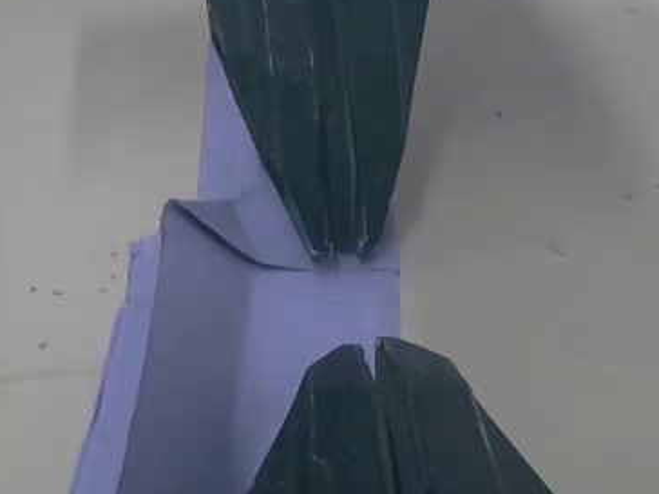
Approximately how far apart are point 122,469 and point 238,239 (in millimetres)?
45

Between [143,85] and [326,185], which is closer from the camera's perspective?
[326,185]

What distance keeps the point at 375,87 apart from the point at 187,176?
0.152ft

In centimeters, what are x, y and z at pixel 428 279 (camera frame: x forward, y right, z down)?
(11.6, 1.6, 0.5)

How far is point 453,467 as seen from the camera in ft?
0.22

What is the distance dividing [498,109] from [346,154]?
5.0 centimetres

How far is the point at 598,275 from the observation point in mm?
115

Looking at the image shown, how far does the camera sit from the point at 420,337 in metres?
0.11

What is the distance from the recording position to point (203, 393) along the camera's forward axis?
0.10 metres

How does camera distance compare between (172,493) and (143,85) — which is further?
(143,85)

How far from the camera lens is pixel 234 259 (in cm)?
11.4

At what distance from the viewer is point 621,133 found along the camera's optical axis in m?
0.14

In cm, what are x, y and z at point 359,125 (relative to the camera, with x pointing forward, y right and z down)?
(10.2, 0.4, -1.7)

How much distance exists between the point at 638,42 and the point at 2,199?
0.13m

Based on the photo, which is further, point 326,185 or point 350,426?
point 326,185

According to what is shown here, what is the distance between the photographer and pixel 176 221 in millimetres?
119

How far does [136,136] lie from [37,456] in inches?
2.71

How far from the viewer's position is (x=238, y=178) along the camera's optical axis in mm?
130

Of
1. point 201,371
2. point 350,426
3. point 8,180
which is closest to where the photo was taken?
point 350,426

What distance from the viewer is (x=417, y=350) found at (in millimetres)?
92

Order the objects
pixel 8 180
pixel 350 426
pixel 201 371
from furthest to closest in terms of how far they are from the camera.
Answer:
pixel 8 180 > pixel 201 371 > pixel 350 426

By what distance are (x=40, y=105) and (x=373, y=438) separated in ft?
0.38

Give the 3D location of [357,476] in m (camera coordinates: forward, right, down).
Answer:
(0.065, 0.003, 0.022)
